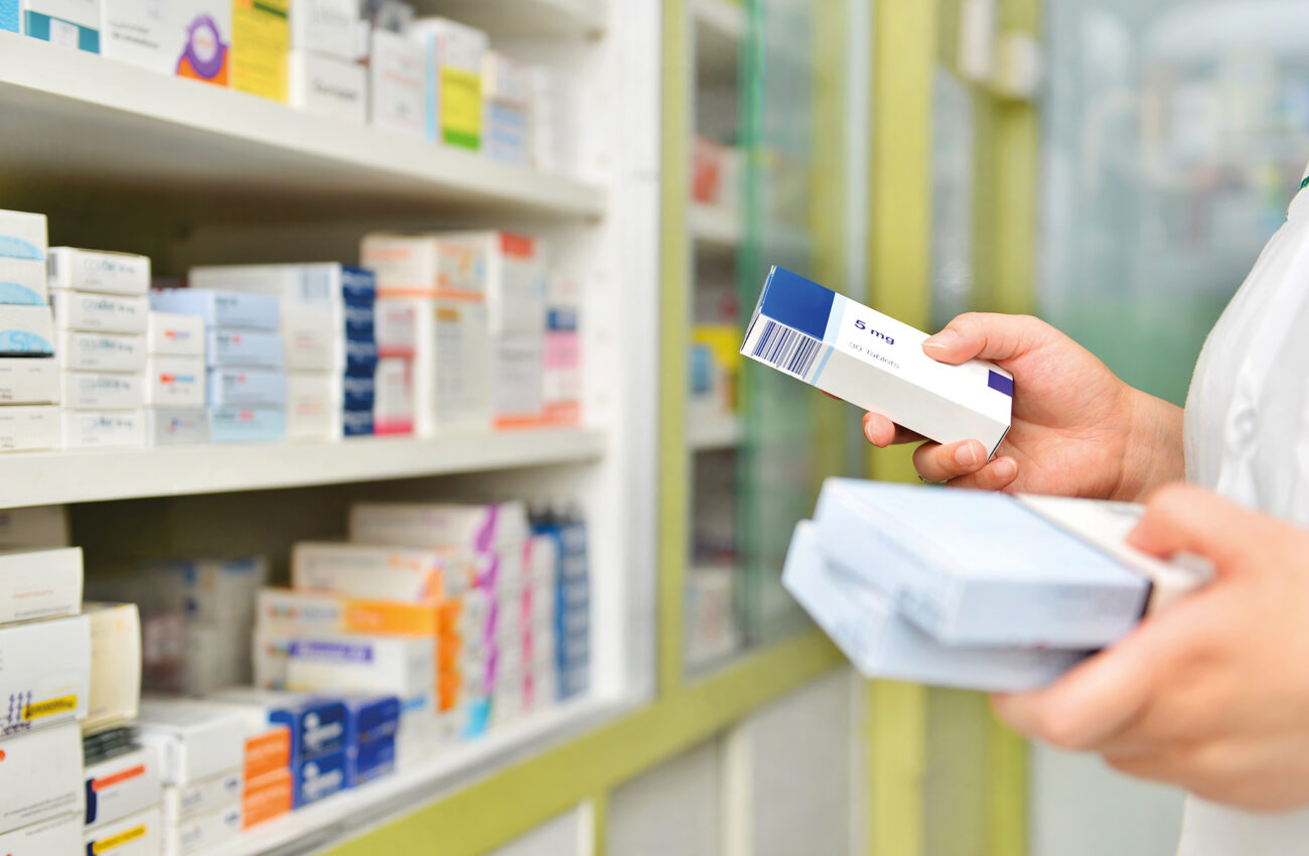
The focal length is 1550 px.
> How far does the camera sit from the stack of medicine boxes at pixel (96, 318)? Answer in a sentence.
That's 83.2 cm.
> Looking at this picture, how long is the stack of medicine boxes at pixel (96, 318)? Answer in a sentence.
I make the stack of medicine boxes at pixel (96, 318) about 10.5 cm.
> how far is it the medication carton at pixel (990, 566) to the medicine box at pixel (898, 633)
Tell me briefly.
Just about 4.4 cm.
